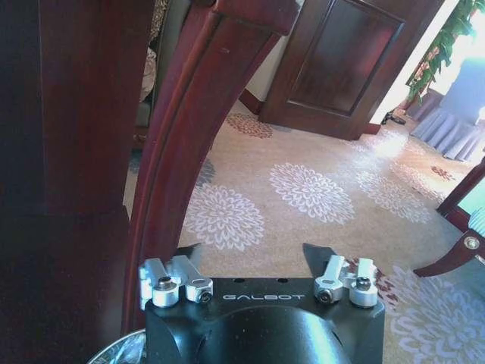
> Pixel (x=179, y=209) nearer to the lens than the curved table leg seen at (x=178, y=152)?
No.
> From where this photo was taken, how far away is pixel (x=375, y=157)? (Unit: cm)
213 centimetres.
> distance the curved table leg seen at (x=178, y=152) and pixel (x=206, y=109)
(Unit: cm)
7 centimetres.
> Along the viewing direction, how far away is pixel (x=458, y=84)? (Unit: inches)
107 inches.
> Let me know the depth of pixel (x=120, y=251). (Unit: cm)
74 centimetres.
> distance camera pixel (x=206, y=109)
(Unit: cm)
30 centimetres.
